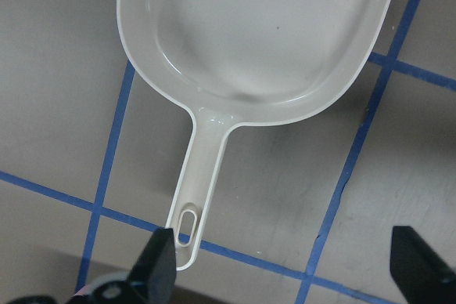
Fingertips: closer than 3.5 in to the dustpan handle?
Answer: No
